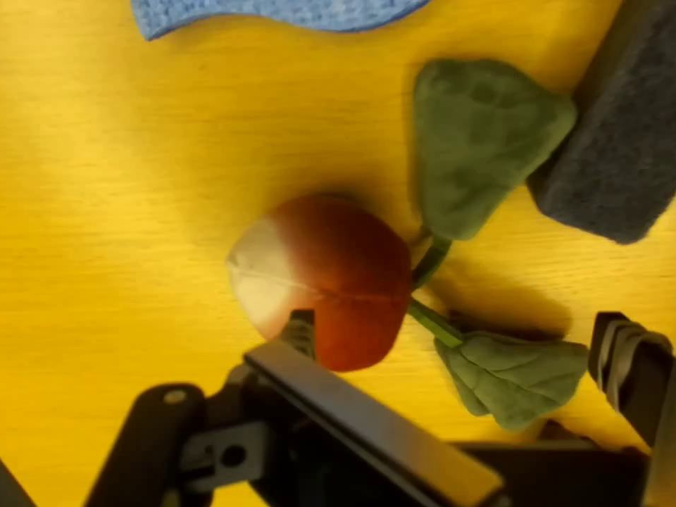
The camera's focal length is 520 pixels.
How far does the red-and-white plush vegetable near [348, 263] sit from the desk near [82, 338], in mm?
Around 200 mm.
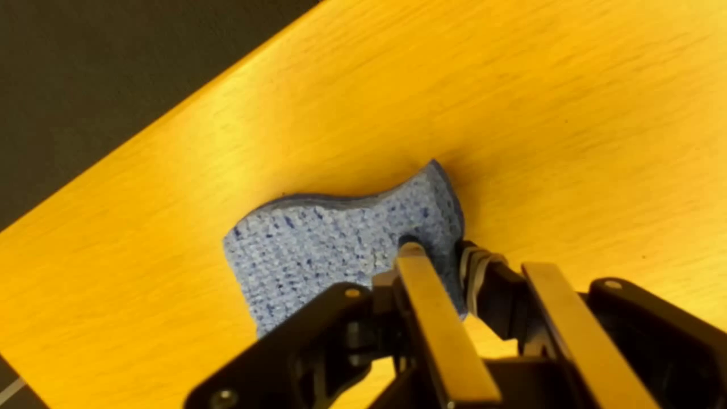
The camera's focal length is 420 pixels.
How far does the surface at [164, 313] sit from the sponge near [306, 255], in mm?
Around 114 mm.
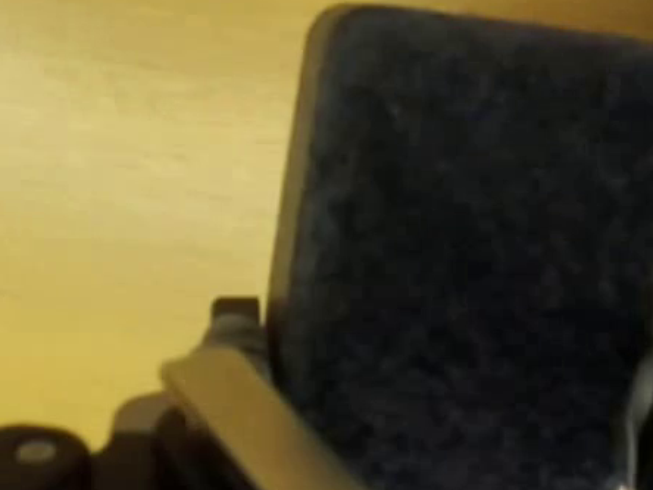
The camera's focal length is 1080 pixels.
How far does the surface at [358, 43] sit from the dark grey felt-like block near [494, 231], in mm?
Around 31 mm.
